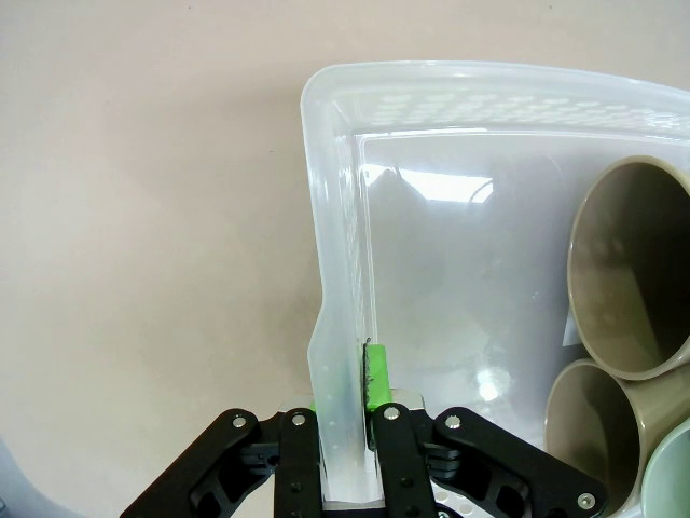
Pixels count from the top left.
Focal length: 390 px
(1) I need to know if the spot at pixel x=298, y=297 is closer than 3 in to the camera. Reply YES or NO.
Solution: NO
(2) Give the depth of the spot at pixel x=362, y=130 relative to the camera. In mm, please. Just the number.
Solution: 162
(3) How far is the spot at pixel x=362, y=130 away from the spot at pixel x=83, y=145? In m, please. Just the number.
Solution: 0.161
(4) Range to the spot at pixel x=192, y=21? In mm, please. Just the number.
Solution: 161
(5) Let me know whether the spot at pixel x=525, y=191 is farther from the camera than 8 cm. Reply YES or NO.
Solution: YES
